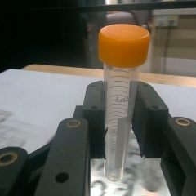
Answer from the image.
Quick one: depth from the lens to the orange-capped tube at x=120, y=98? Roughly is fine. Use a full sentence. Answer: The camera's distance to the orange-capped tube at x=120, y=98 comes out to 0.08 m.
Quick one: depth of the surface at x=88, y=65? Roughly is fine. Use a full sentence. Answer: The camera's distance to the surface at x=88, y=65 comes out to 1.79 m.
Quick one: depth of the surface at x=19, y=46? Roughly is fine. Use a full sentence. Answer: The camera's distance to the surface at x=19, y=46 comes out to 1.29 m.
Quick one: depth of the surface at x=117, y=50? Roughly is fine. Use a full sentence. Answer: The camera's distance to the surface at x=117, y=50 comes out to 0.06 m.
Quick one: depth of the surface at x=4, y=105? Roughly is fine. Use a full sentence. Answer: The camera's distance to the surface at x=4, y=105 comes out to 0.46 m.
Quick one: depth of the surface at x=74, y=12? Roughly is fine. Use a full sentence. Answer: The camera's distance to the surface at x=74, y=12 comes out to 1.44 m.
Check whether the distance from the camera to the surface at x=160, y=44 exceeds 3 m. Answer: No.
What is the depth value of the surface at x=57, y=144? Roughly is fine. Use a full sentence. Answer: Seen from the camera, the surface at x=57, y=144 lies at a depth of 0.06 m.
